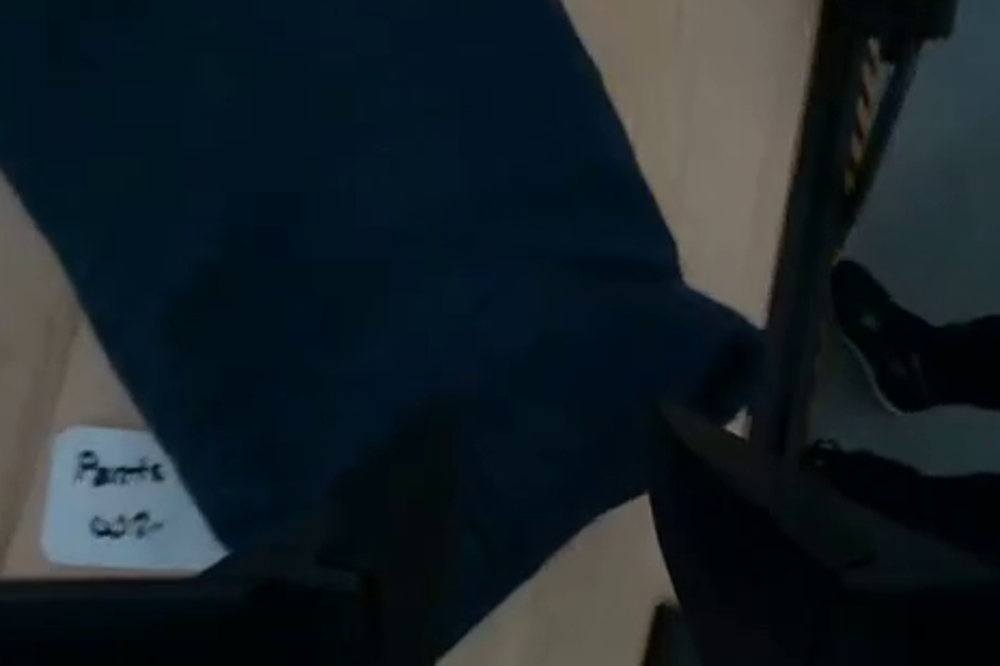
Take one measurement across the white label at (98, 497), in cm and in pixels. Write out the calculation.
True size ≈ 3.7 cm
Opposite edges: (45, 493), (195, 506)
Size in pixels = √((195 - 45)² + (506 - 493)²) = 151 px
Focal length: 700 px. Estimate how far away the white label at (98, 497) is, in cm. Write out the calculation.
Depth = focal length · true size / size in pixels = 700 · 3.7 / 151 = 17.2 cm
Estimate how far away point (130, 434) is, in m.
0.184
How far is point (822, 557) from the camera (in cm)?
6.1
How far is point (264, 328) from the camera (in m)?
0.190
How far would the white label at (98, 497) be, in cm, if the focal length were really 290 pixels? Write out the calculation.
Depth = focal length · true size / size in pixels = 290 · 3.7 / 151 = 7.1 cm
